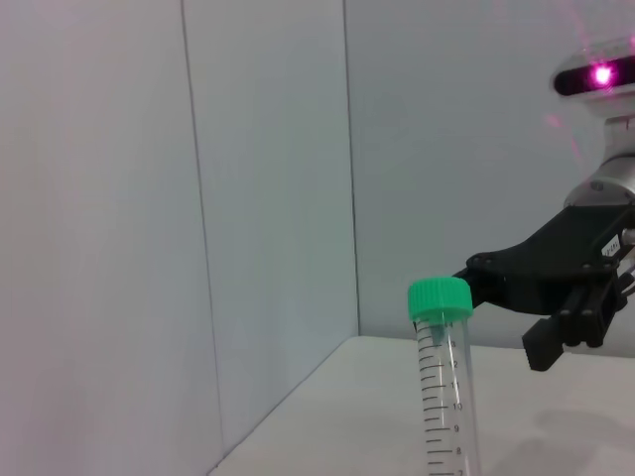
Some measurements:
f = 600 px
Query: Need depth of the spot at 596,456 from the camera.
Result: Approx. 57 cm.
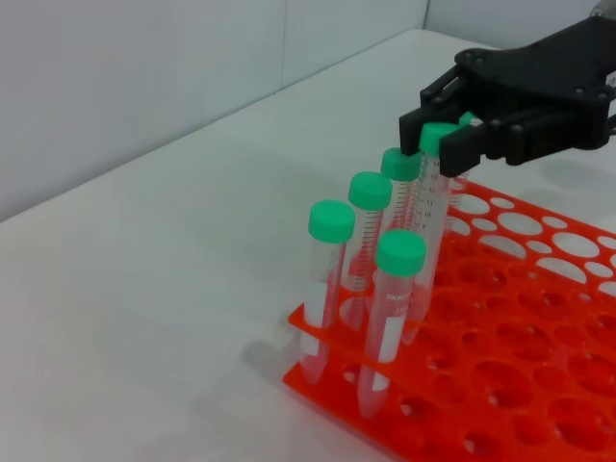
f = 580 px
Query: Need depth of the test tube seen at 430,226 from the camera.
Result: Approx. 30 cm.
